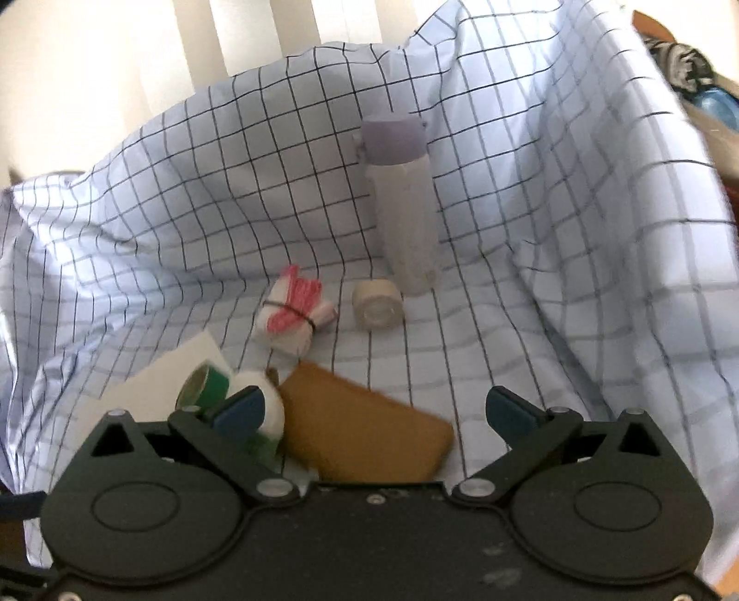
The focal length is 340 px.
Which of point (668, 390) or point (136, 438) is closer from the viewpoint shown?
point (136, 438)

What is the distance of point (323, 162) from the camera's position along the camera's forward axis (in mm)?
360

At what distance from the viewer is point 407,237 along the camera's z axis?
0.329 meters

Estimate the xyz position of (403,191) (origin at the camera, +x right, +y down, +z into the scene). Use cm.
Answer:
(2.2, -10.1, 29.7)

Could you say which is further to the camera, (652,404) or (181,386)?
(181,386)

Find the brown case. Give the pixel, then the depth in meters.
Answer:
(365, 435), 0.228 meters

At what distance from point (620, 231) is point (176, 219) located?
18.21 inches

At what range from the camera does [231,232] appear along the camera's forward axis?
1.293ft

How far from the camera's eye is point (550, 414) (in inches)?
3.22

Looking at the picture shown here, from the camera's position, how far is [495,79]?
29.4 cm

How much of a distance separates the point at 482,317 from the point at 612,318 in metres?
0.120

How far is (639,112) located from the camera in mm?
152

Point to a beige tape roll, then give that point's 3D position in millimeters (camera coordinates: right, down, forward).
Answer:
(377, 305), at (-2, 1, 317)

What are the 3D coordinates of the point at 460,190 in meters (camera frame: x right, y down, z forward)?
(0.090, -0.126, 0.360)

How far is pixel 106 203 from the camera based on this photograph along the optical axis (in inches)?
13.41

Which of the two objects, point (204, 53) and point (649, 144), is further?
point (204, 53)

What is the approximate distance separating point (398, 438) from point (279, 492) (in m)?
0.180

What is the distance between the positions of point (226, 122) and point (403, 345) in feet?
1.031

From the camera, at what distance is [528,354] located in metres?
0.258

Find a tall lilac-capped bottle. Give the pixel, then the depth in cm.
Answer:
[402, 204], 30.6 cm
